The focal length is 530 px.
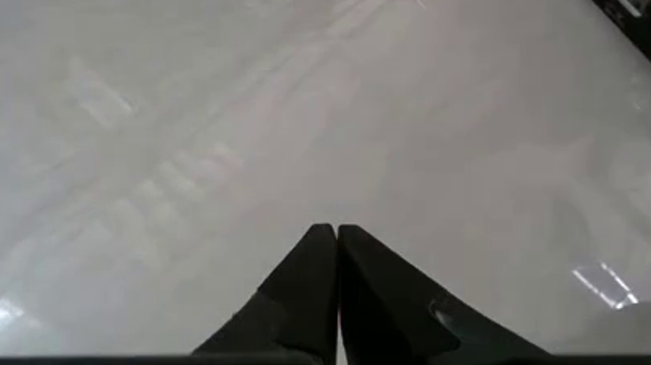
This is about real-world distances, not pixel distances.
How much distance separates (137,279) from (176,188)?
0.046 m

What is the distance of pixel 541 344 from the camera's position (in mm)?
313

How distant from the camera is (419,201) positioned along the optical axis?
0.313 m

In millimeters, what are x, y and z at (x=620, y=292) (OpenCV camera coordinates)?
(197, 74, 370)

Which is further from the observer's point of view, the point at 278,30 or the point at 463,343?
the point at 278,30

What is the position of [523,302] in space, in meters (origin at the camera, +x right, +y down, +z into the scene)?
(0.115, 0.070, 0.320)

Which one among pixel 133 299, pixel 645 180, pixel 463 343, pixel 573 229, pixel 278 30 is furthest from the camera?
pixel 645 180

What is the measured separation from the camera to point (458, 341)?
0.063 m

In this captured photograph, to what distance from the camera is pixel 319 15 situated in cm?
33.9

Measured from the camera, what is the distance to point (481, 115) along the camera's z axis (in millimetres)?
377

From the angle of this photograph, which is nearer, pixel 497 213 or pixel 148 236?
pixel 148 236

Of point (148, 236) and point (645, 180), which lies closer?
point (148, 236)

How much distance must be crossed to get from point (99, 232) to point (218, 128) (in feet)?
0.263

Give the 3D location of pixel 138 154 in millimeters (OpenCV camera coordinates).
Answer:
(-87, -13, 237)

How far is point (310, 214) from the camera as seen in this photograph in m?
0.271

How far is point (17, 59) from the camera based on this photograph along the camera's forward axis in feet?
0.740

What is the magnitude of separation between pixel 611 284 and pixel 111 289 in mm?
321

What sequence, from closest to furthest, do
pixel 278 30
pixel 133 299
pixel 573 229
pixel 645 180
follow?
1. pixel 133 299
2. pixel 278 30
3. pixel 573 229
4. pixel 645 180

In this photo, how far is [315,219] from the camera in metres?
0.272

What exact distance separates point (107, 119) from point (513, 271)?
24.7 centimetres

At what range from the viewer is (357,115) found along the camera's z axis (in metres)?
0.317

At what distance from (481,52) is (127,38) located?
0.271 m

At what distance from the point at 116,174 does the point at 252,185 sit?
6.6 centimetres
